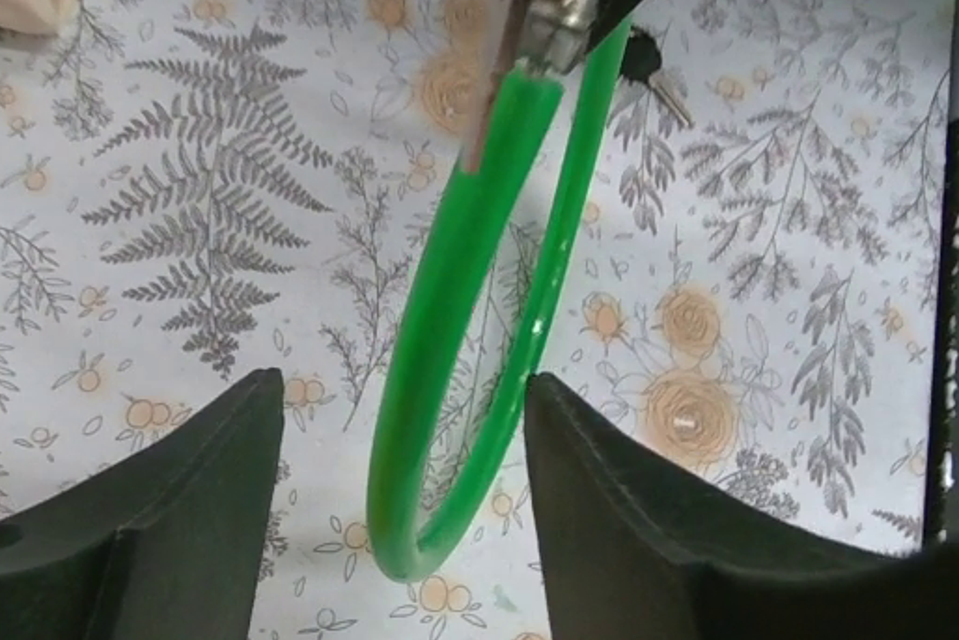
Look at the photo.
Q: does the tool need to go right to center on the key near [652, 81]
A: yes
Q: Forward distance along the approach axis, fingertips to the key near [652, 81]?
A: 0.237 m
